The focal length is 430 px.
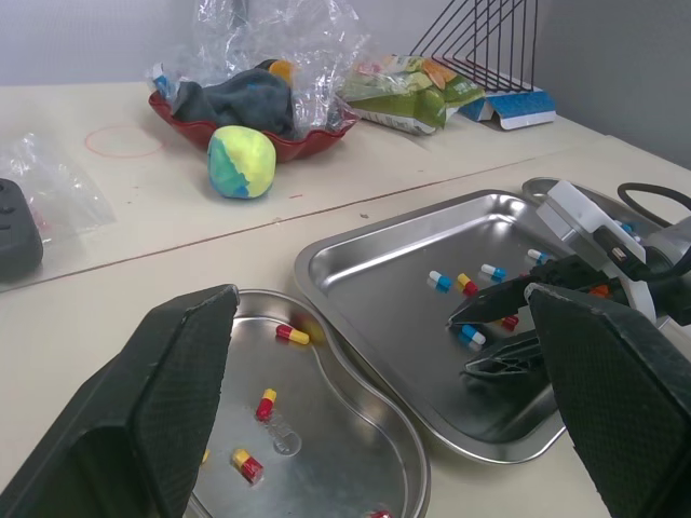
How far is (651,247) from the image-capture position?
0.256 metres

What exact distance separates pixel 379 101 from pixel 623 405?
584 millimetres

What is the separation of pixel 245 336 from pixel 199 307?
20.6 cm

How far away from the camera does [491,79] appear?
2.632 feet

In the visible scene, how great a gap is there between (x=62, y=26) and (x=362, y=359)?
2.344 feet

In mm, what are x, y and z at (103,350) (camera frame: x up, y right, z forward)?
(-53, -146, 251)

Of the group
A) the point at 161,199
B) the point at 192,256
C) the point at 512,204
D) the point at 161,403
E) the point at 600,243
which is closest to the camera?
the point at 161,403

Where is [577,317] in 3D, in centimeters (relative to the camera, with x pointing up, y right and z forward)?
(-1.1, 4.3, 8.0)

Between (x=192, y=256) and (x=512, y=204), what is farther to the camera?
(x=512, y=204)

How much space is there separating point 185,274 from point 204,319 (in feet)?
0.828

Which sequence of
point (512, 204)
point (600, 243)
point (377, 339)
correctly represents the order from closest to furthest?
point (600, 243) → point (377, 339) → point (512, 204)

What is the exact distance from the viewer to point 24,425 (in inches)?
8.20

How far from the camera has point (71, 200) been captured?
340mm

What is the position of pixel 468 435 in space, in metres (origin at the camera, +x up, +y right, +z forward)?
(-0.092, 0.064, 0.225)

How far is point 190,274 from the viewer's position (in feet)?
1.037

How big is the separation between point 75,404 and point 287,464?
0.178 metres

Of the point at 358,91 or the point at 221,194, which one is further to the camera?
the point at 358,91

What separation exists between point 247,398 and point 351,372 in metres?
0.061

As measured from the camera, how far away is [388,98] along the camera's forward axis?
589 millimetres

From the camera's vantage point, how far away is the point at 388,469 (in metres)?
0.219

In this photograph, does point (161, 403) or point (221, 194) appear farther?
point (221, 194)

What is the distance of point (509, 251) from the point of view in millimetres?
419

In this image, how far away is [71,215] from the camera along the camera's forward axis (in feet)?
1.113
